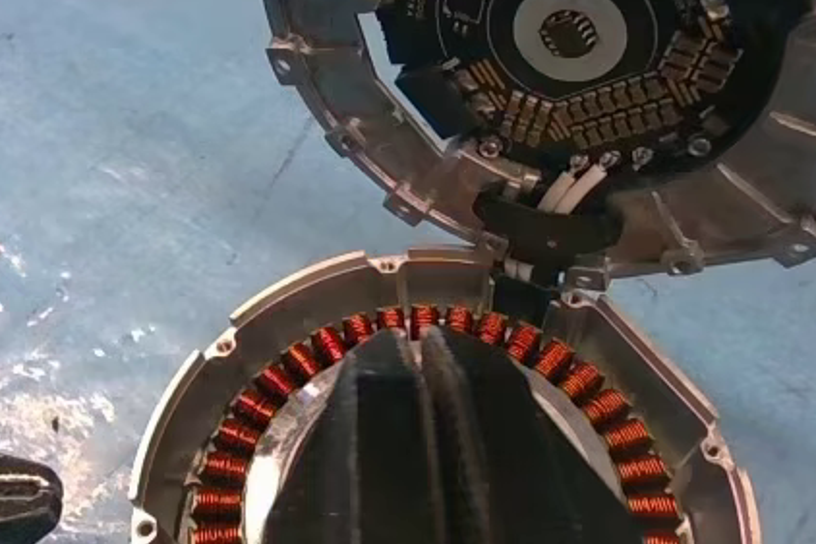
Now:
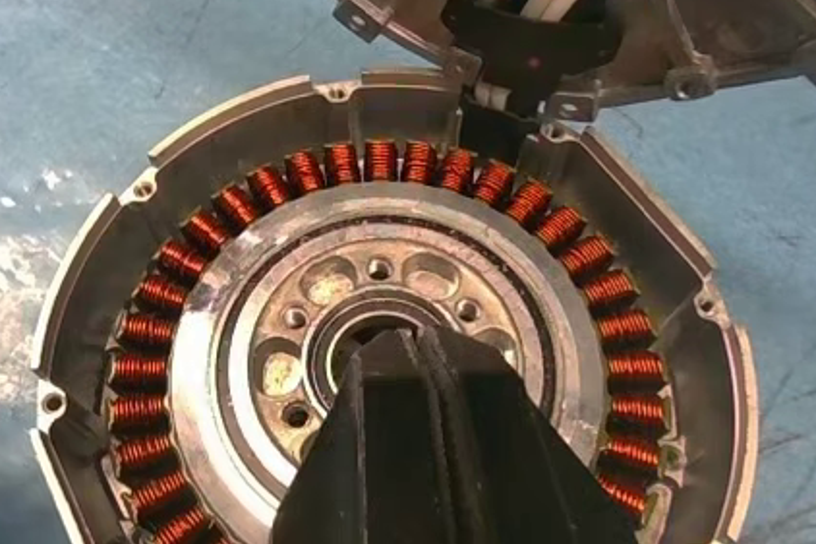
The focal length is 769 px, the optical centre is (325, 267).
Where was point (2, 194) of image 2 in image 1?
[95, 346]
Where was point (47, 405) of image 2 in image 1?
[140, 531]
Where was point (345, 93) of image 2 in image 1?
[394, 266]
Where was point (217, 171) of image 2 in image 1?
[285, 330]
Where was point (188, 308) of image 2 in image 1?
[260, 449]
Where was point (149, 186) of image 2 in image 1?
[229, 343]
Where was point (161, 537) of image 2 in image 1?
out of view
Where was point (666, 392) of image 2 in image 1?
[683, 529]
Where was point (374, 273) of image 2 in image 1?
hidden
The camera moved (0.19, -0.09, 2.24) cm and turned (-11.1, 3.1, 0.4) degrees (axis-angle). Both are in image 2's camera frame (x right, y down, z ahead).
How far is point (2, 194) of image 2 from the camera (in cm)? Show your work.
Match in image 1: (95, 346)
Lens distortion: small
Corrected for the turn = (95, 346) rotated by (11.1, -3.1, -0.4) degrees = (49, 198)
Parallax in x = 49 - 2 = 47 px
Pixels from centre = 49 - 325 = -276 px
Depth = (focal length · move right - pixels from centre · move ahead) / parallax = (769 · 0.19 - (-276) · 2.24) / 47 = (146.11 - (-618.24)) / 47 = 764.35 / 47 = 16.3 cm
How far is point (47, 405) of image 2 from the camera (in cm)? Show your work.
Match in image 1: (140, 531)
Lens distortion: small
Corrected for the turn = (140, 531) rotated by (11.1, -3.1, -0.4) degrees = (106, 377)
Parallax in x = 106 - 47 = 59 px
Pixels from centre = 106 - 325 = -219 px
Depth = (focal length · move right - pixels from centre · move ahead) / parallax = (769 · 0.19 - (-219) · 2.24) / 59 = (146.11 - (-490.56)) / 59 = 636.67 / 59 = 10.8 cm
